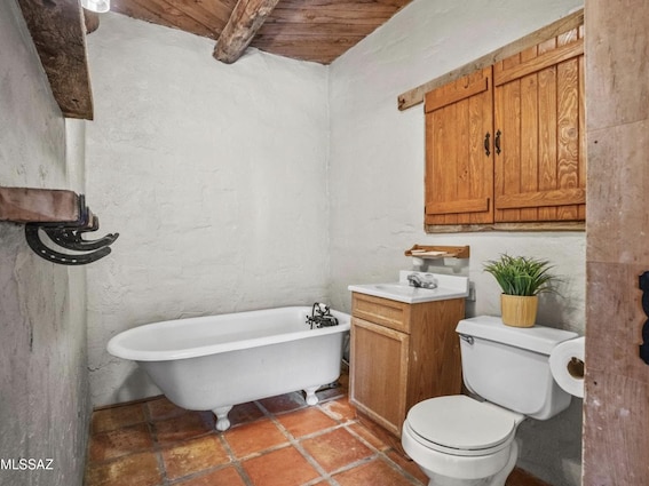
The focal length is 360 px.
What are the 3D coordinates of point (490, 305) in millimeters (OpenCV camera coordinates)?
(934, 355, 2017)

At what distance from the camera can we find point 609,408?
61cm

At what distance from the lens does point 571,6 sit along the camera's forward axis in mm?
1652

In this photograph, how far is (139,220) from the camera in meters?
2.61

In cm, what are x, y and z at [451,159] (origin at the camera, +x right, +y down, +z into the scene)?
(79, -52, 222)

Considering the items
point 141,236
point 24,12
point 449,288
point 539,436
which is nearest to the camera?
point 24,12

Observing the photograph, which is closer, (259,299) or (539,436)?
(539,436)

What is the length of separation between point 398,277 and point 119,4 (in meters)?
2.73

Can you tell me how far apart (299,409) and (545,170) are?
6.79 ft

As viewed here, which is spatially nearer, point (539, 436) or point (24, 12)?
point (24, 12)

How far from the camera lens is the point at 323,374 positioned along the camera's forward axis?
2492 mm

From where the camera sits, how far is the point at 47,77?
1.04 m

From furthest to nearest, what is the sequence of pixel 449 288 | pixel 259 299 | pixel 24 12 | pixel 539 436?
pixel 259 299, pixel 449 288, pixel 539 436, pixel 24 12

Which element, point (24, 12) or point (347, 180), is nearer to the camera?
point (24, 12)

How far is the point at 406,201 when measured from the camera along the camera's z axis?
102 inches

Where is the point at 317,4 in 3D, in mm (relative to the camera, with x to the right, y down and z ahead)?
(-47, -1652, 2467)

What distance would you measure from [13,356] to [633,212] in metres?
1.10

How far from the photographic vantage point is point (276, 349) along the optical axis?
89.2 inches

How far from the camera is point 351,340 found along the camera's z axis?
2355 mm

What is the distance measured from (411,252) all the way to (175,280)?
178 centimetres

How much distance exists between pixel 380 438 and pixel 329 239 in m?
1.80

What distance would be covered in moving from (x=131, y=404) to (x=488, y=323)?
96.2 inches

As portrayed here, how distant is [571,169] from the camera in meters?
1.63
